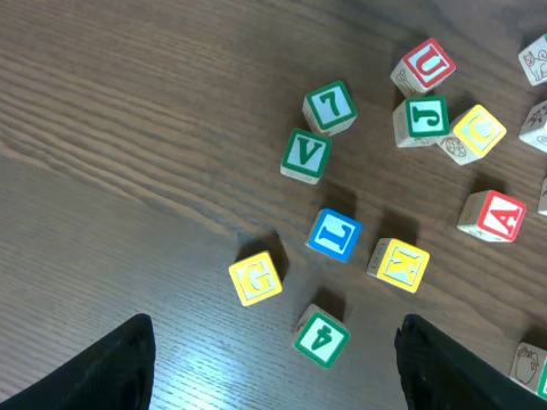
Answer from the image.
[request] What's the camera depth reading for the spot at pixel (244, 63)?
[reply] 0.304 m
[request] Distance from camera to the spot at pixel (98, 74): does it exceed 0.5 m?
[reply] No
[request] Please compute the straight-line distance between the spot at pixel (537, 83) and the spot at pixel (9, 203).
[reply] 0.436 m
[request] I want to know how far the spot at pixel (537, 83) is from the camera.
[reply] 0.296 m
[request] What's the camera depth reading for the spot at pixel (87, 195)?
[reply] 0.295 m
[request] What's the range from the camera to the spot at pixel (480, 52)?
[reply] 0.304 m
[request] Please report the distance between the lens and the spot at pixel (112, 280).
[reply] 0.289 m
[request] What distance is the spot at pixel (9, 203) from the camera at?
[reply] 0.294 m
